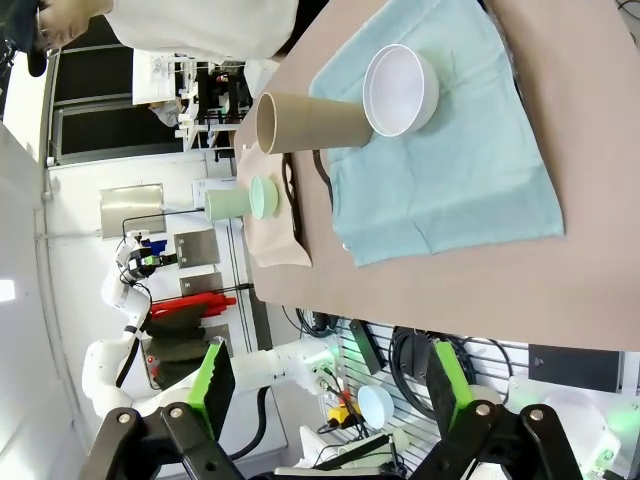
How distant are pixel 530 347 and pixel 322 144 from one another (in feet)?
1.40

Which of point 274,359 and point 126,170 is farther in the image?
point 126,170

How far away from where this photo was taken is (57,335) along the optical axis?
3535mm

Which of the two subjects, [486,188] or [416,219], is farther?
[416,219]

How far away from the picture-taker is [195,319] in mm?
4115

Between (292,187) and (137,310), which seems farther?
(137,310)

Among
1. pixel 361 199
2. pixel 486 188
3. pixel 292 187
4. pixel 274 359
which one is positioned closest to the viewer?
pixel 486 188

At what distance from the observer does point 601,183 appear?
0.825 feet

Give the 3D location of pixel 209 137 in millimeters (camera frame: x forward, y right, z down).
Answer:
(3441, -1125, -1123)

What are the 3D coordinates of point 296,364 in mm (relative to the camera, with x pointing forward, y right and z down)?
(1035, -72, 340)

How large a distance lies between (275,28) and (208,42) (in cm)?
17.7

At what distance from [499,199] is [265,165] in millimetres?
712

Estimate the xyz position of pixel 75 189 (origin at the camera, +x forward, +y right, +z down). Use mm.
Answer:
(3729, -3021, -731)

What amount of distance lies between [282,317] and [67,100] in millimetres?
3944

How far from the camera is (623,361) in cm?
34.0

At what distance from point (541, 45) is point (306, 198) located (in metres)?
0.57

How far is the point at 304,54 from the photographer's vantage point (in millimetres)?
687

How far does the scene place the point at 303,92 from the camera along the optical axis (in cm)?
72.0

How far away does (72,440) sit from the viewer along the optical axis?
3.24 m

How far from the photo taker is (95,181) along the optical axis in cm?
383.2

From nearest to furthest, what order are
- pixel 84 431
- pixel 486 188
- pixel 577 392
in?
pixel 486 188 → pixel 577 392 → pixel 84 431

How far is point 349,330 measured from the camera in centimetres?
98.4

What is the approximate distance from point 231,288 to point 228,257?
0.39 meters
